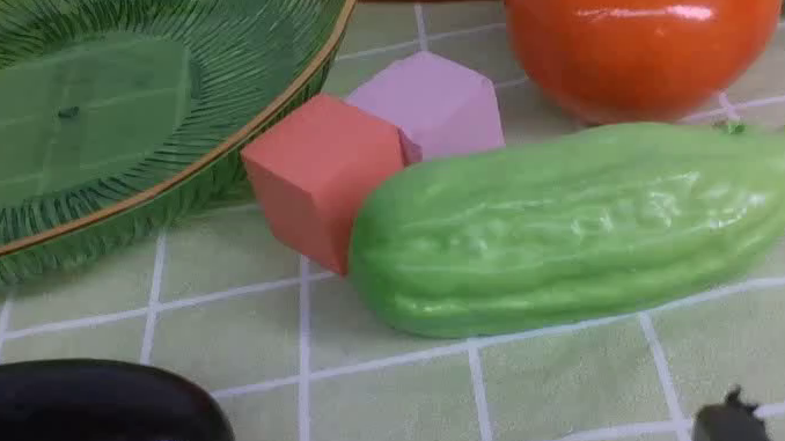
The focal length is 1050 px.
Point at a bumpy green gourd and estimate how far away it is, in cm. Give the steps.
Pixel: (591, 223)
Edges: (578, 132), (609, 314)
Size in pixels = √((609 - 578)² + (314 - 132)²) = 185 px
Actual size ≈ 4.7 cm
Depth = focal length · actual size / size in pixels = 1050 · 4.7 / 185 = 26.7 cm
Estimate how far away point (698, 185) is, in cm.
25.9
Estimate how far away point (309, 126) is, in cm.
31.1
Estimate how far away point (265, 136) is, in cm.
31.1
